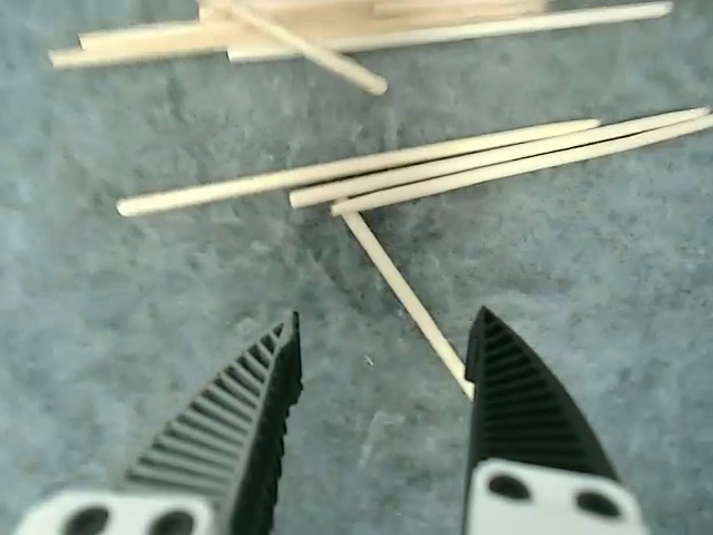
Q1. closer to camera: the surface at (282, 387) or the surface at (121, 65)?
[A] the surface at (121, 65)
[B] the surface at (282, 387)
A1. [B]

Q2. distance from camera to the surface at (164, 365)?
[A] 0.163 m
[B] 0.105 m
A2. [A]

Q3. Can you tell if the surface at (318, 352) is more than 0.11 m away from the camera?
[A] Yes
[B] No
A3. [A]

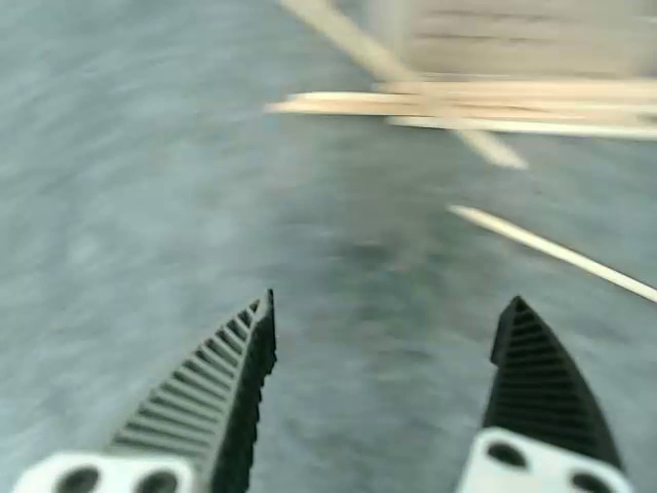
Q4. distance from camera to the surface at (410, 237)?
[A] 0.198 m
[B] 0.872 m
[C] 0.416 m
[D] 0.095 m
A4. [A]

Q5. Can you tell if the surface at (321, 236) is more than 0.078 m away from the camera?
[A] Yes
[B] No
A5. [A]

